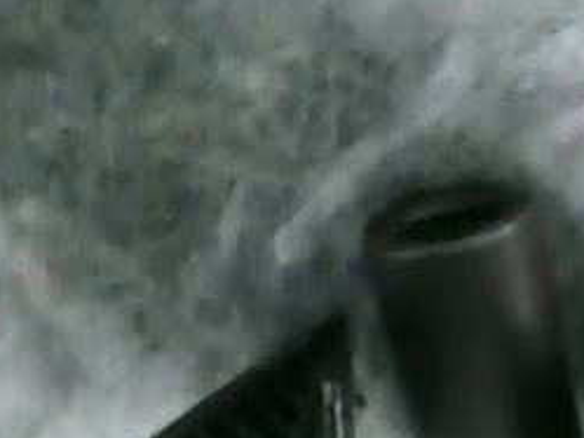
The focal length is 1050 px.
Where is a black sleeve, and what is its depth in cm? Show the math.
Position in the image: (479, 352)
Opposite edges: (398, 388), (563, 342)
Size in pixels = sqrt((563 - 398)^2 + (388 - 342)^2) = 171 px
Real size: about 1.7 cm
Depth = focal length * real size / size in pixels = 1050 * 1.7 / 171 = 10.4 cm
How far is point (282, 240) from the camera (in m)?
0.11
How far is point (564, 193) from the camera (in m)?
0.11
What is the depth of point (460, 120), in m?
0.10
